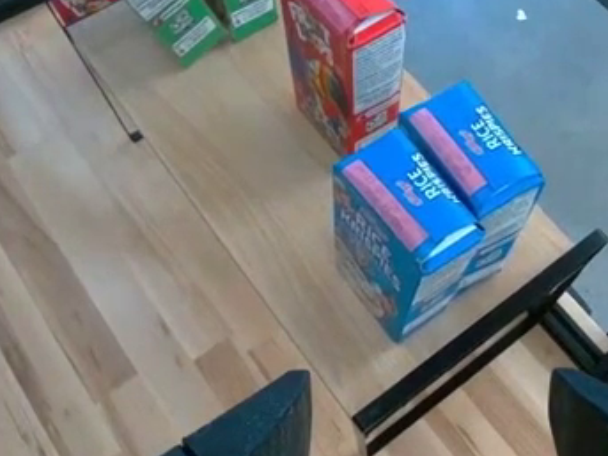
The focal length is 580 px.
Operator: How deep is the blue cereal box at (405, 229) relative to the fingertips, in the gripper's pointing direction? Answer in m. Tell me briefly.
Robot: Still 0.162 m.
